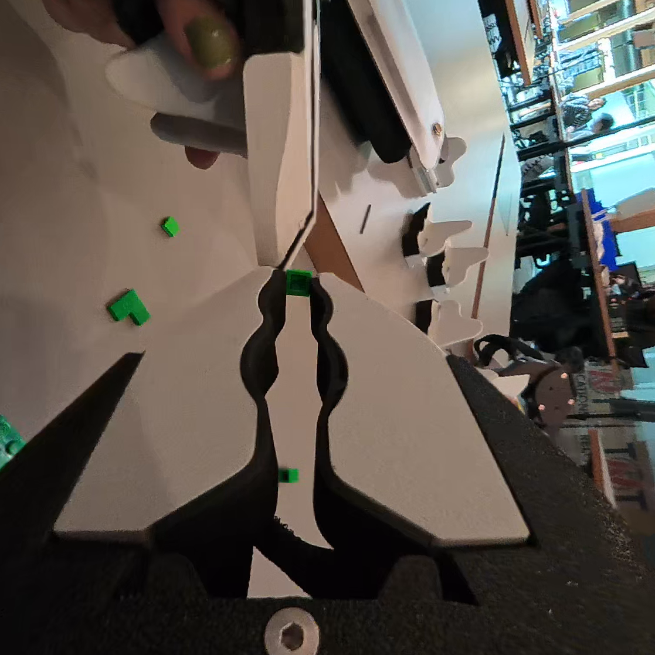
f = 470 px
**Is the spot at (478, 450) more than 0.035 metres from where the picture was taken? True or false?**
True.

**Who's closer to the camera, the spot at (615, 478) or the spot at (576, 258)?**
spot at (576, 258)

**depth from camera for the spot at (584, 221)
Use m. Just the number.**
3.35

